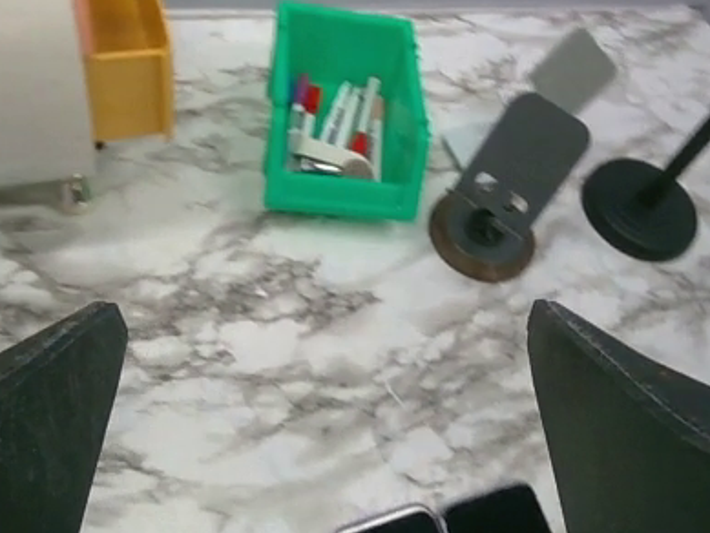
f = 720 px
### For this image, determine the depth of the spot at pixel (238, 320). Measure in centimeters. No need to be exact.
51 centimeters.

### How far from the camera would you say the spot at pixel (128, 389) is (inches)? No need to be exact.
18 inches.

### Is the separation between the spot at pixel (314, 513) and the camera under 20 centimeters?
Nope.

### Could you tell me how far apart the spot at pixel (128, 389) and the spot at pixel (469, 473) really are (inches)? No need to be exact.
9 inches.

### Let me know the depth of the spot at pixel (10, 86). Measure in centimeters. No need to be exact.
38 centimeters.

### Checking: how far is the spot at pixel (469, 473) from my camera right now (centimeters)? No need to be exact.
49 centimeters.

